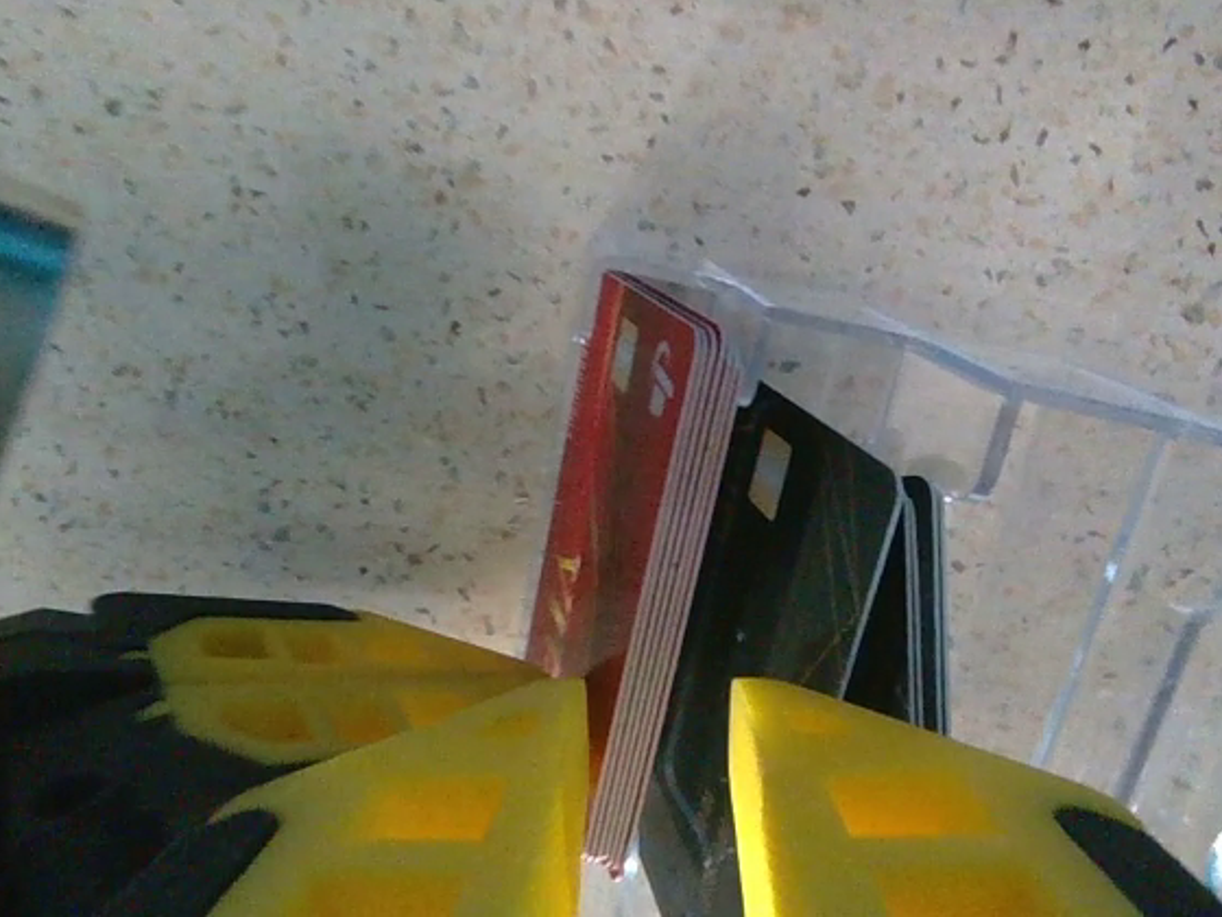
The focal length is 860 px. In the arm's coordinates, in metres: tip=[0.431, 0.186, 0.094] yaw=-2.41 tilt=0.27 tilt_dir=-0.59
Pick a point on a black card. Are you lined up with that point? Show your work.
Black card: pixel (808, 507)
Spot straight below the gripper: (669, 613)
Error right in the image ~ 0.018 m
Error up in the image ~ 0.019 m
Image right, in the arm's axes = (cos(yaw), sin(yaw)) = (cos(-2.41), sin(-2.41)) = (-0.744, -0.668)
Image up, in the arm's axes = (-sin(yaw), cos(yaw)) = (0.668, -0.744)
Move = error right * image right + error up * image up = 0.018 * (-0.744, -0.668) + 0.019 * (0.668, -0.744) = (-0.001, -0.026) m
Target = tip + move = (0.431, 0.186) + (-0.001, -0.026) = (0.430, 0.160) m
Distance to move = sqrt((-0.001)**2 + (-0.026)**2) = 0.026 m
Lined up (within 0.02 m)? 0.026 >= 0.02, so no
